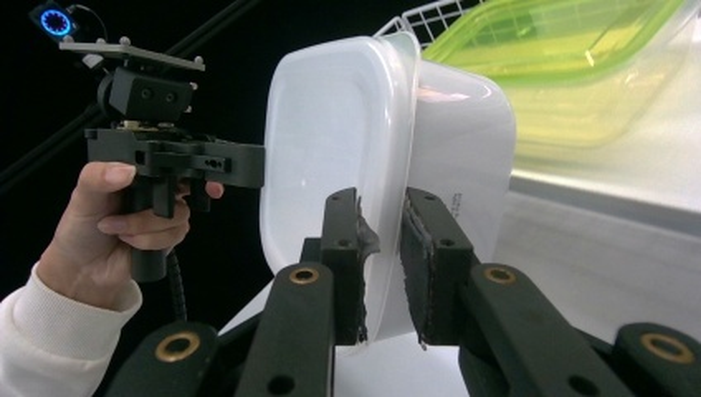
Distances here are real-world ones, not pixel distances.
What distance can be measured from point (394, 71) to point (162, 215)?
18.9 cm

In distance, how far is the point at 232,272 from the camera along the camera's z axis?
127.1cm

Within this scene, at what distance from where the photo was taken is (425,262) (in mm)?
77

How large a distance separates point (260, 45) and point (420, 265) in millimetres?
1161

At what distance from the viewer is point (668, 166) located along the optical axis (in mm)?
153

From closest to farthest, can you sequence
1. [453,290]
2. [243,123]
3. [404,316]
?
[453,290]
[404,316]
[243,123]

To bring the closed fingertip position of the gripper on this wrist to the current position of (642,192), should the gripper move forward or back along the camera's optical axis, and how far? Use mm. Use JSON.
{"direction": "forward", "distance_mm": 37}

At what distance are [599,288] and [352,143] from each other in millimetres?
317

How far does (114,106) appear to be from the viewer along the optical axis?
0.234m

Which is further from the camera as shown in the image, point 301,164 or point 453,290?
point 301,164

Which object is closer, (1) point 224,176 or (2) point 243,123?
(1) point 224,176

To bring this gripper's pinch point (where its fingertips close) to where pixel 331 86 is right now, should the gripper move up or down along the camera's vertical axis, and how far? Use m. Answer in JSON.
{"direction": "up", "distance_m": 0.046}

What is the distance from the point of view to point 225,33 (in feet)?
3.391

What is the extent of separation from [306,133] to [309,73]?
0.082ft

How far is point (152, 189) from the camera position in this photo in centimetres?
24.2

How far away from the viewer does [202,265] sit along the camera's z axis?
3.953ft

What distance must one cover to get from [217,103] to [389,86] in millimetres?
1091

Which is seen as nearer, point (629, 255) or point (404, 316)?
point (404, 316)

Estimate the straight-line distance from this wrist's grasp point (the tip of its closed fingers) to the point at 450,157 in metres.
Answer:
0.035

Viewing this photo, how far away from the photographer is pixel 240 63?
42.41 inches

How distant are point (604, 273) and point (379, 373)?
0.788ft

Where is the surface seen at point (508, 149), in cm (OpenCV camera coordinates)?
(6.5, -2.0, 14.6)

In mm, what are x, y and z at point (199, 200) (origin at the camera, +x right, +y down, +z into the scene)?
(-105, 2, 249)

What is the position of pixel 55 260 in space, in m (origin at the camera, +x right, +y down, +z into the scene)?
(-0.207, 0.044, 0.251)

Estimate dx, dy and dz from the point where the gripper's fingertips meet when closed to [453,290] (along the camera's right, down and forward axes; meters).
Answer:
(0.013, 0.013, -0.037)

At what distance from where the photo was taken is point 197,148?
0.702 ft

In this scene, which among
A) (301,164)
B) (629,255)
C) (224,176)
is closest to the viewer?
(301,164)
